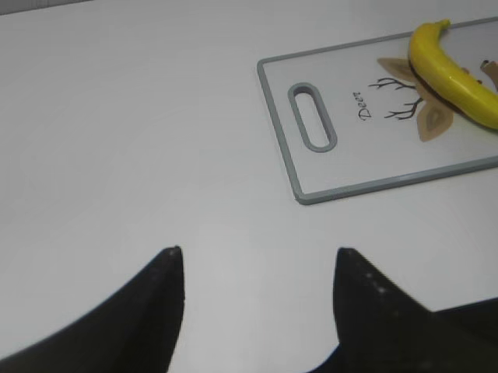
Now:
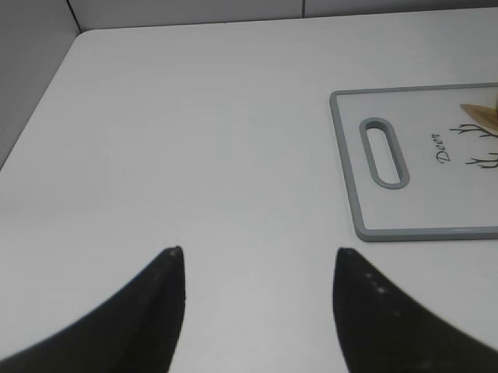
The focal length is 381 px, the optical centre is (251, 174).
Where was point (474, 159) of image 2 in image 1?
[391, 112]
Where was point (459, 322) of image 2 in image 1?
[389, 263]
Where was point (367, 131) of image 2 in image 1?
[295, 97]
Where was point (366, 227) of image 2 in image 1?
[304, 192]
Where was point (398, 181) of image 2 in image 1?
[327, 143]
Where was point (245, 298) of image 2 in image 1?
[203, 277]
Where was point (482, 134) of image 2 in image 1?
[397, 86]
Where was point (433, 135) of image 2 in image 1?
[354, 94]
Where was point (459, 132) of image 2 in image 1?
[377, 87]
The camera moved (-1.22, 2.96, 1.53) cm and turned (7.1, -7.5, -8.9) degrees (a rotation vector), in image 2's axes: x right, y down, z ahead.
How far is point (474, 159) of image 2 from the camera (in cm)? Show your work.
Same point in image 1: (391, 112)
Lens distortion: small
With the camera's turn undone = (391, 112) rotated by (-7.1, 7.5, 8.9) degrees = (454, 185)
Parallax in y = 185 - 159 = 26 px
Pixels from centre = 185 - 174 = 11 px
Depth = (focal length * move down - pixels from centre * move ahead) / parallax = (381 * 2.96 - 11 * 1.53) / 26 = (1127.76 - 16.83) / 26 = 1110.93 / 26 = 42.7 cm
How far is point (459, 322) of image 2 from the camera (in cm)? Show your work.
Same point in image 1: (389, 263)
Lens distortion: small
With the camera's turn undone = (389, 263) rotated by (-7.1, 7.5, 8.9) degrees = (435, 348)
Parallax in y = 348 - 322 = 26 px
Pixels from centre = 348 - 174 = 174 px
Depth = (focal length * move down - pixels from centre * move ahead) / parallax = (381 * 2.96 - 174 * 1.53) / 26 = (1127.76 - 266.22) / 26 = 861.54 / 26 = 33.1 cm
